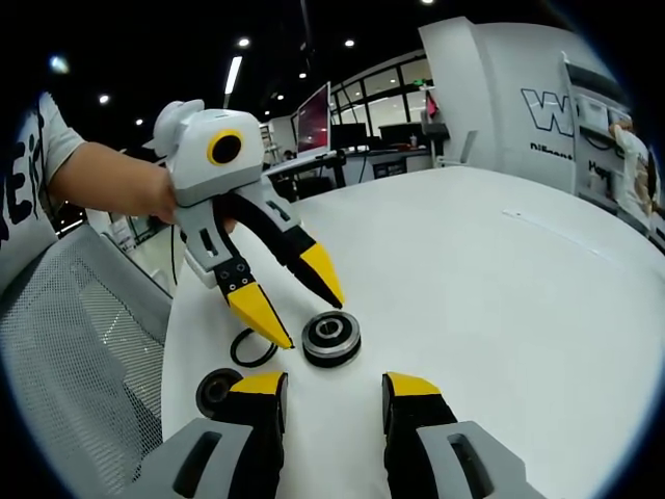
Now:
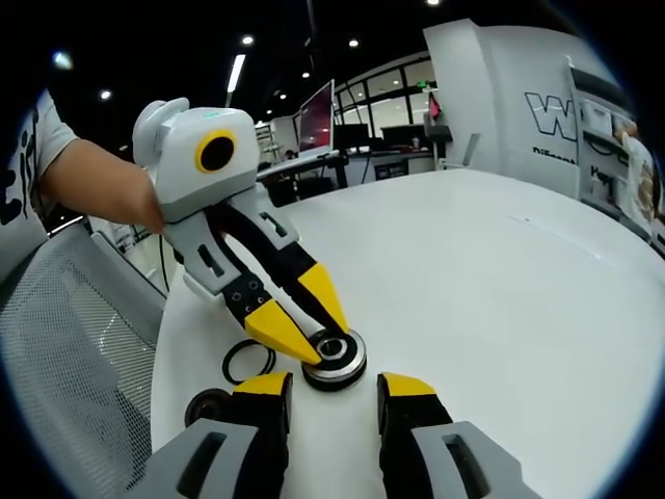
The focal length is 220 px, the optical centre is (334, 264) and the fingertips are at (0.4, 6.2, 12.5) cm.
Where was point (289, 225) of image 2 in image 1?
[292, 211]
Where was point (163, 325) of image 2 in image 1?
[172, 315]
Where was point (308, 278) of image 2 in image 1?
[309, 255]
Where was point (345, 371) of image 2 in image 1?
[341, 348]
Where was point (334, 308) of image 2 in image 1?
[333, 283]
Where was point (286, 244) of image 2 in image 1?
[289, 227]
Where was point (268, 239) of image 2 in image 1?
[274, 222]
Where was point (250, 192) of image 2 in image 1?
[256, 184]
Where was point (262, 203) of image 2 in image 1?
[267, 193]
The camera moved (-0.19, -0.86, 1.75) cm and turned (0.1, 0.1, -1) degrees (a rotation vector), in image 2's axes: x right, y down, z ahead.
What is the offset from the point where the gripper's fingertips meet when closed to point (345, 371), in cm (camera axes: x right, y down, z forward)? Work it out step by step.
Same point in image 1: (341, 348)
Lens distortion: too large to triangulate
Estimated depth: about 11.7 cm
Right of the camera: about 0.7 cm
Down from the camera: about 6.2 cm
Offset = (right, down, depth) - fingertips = (0.7, 6.2, 11.7) - (0.4, 6.2, 12.5) = (0.3, 0.0, -0.8) cm
Is that point where the fingertips would close? yes
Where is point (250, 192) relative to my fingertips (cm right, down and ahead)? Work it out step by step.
Same point in image 1: (256, 184)
Lens distortion: small
Corrected for the turn = (256, 184) rotated by (-0.1, -0.1, 1) degrees = (257, 183)
Shift in y = 183 - 192 = -9 px, too small to triangulate
Estimated depth: about 15.6 cm
Right of the camera: about -6.5 cm
Down from the camera: about -5.5 cm
Offset = (right, down, depth) - fingertips = (-6.5, -5.5, 15.6) - (0.4, 6.2, 12.5) = (-6.9, -11.7, 3.1) cm
Is that point where the fingertips would close? no
